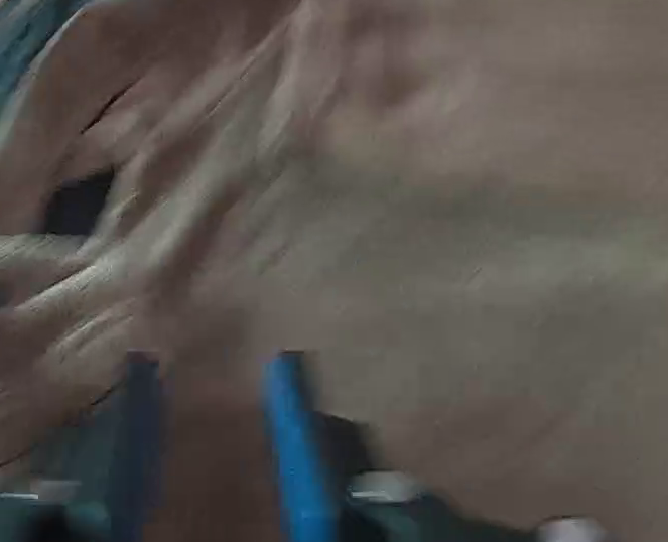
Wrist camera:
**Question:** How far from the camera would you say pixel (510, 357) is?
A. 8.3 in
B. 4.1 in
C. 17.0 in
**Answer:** A

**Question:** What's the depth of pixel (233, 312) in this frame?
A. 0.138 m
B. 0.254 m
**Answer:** B

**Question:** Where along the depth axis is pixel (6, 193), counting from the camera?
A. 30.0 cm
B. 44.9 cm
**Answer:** A

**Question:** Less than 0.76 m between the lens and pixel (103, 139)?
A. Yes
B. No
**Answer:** A

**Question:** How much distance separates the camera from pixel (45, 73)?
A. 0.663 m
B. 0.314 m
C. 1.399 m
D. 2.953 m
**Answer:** B

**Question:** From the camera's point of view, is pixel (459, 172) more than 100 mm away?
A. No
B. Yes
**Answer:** B

